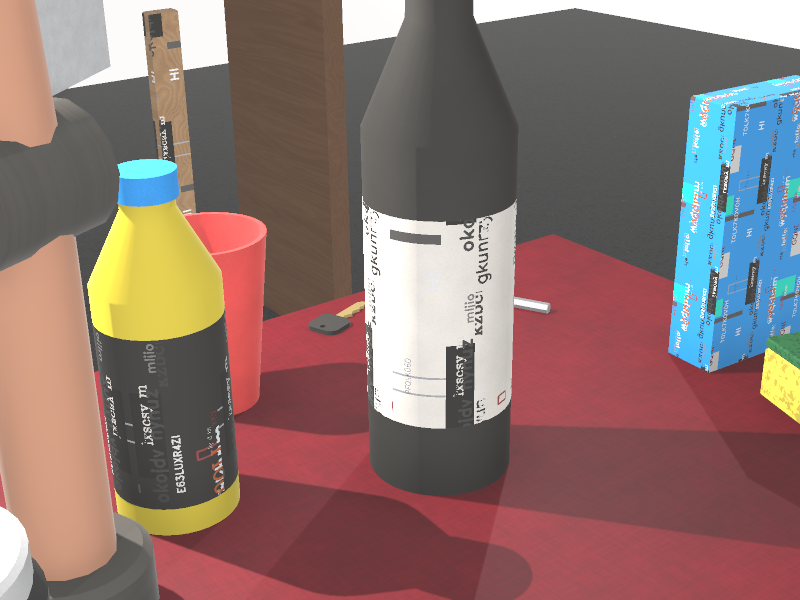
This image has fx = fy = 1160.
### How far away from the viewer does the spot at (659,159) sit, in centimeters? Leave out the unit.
400.7

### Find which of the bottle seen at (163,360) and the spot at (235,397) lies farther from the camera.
spot at (235,397)

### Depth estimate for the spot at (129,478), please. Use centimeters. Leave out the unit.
56.1

